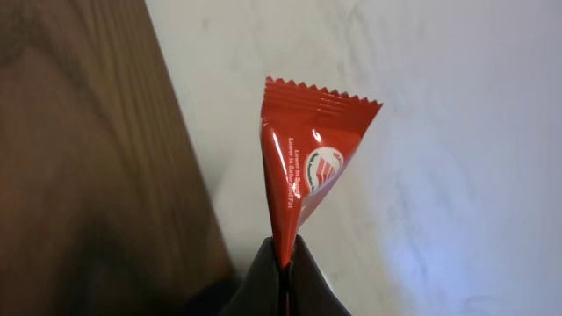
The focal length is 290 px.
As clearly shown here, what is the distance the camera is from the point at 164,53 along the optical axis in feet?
0.792

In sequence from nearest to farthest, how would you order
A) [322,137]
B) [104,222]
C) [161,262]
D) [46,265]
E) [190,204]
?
[322,137] → [46,265] → [104,222] → [161,262] → [190,204]

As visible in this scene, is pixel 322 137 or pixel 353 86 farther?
pixel 353 86

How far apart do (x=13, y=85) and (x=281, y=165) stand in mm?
138

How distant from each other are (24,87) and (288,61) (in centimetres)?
15.3

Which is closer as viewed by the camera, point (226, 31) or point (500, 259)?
point (500, 259)

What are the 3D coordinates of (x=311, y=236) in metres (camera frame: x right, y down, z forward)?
(0.025, 0.060, 0.215)

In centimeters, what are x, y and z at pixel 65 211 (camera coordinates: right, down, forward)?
(-10.2, 2.6, 13.5)

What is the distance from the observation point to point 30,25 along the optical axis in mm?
147

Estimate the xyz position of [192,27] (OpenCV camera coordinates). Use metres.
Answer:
(-0.070, -0.105, 0.231)

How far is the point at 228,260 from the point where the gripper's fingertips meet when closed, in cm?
15.6

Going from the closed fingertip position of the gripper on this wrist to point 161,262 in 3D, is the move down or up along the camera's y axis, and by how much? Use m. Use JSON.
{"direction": "down", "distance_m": 0.031}

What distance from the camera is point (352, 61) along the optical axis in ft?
0.633

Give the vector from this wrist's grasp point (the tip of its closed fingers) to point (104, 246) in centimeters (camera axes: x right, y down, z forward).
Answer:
(-9.0, 1.2, 5.2)

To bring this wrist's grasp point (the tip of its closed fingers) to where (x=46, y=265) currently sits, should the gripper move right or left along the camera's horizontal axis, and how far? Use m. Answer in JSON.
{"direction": "left", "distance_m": 0.100}

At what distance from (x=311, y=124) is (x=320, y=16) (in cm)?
14.2

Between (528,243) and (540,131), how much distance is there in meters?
0.068

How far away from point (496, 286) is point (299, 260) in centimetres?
17.6

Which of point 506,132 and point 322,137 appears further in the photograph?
point 506,132

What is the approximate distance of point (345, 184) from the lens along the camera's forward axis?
0.203 m

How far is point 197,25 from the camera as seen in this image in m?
0.229

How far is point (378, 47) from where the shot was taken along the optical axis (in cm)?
18.6

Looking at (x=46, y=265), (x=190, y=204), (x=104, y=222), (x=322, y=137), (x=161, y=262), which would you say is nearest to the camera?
(x=322, y=137)

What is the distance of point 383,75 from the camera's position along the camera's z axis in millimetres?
187

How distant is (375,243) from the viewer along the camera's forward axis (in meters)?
0.200

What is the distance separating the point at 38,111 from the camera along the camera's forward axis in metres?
0.137

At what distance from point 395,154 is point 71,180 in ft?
0.620
